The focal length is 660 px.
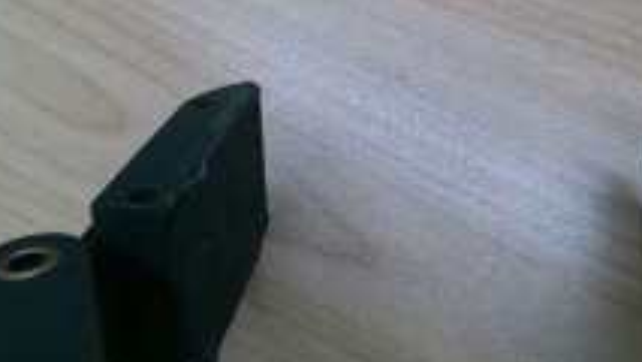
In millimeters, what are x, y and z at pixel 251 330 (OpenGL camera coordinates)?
(-10, -22, -104)

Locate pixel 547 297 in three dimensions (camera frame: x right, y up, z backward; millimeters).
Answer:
(35, -18, -100)

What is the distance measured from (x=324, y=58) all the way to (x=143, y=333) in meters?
0.065

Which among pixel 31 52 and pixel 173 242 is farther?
pixel 31 52

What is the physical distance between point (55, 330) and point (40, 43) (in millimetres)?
86

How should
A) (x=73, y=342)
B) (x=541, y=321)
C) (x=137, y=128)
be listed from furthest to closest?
(x=137, y=128) → (x=541, y=321) → (x=73, y=342)

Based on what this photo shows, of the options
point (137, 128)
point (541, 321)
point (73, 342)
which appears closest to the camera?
point (73, 342)

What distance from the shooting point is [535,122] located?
111mm

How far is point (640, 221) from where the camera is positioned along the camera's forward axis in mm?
102

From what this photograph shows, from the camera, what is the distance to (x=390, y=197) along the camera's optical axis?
4.29 inches

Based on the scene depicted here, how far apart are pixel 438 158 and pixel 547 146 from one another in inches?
0.74

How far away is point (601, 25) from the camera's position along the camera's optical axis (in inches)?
4.61

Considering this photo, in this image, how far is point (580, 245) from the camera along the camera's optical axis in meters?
0.102

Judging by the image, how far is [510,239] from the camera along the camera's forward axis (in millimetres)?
104

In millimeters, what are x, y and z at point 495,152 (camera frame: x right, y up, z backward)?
(30, 5, -110)

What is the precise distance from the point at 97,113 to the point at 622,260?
0.305ft

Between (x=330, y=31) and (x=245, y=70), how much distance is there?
17 millimetres

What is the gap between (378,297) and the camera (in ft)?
0.338

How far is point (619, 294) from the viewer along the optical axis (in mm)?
98

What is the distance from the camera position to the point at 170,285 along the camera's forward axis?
68 mm

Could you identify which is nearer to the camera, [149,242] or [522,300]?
[149,242]

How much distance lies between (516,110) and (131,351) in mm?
73

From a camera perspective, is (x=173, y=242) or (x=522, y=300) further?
(x=522, y=300)
